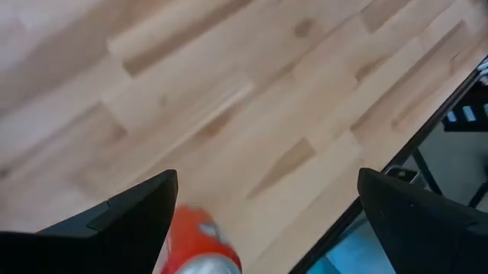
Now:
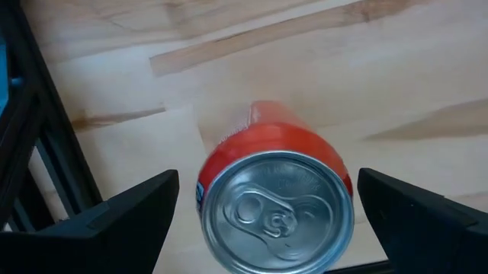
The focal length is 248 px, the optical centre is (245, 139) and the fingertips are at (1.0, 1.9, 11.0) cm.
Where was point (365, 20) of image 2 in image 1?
[211, 136]
